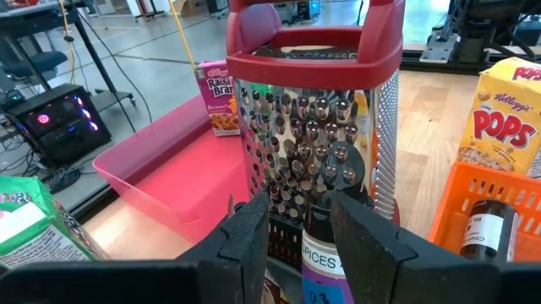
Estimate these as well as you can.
<question>Suppose a bug flipped the camera feed horizontally. Would the dark bottle at x=485, y=230 then show up to the right or left of the purple-labelled spice bottle at x=322, y=258?</question>
<answer>Left</answer>
<question>If I slice the image with a vertical cut through the gripper, which piece, left or right, would contain the dark bottle at x=485, y=230?</question>
<answer>Right</answer>
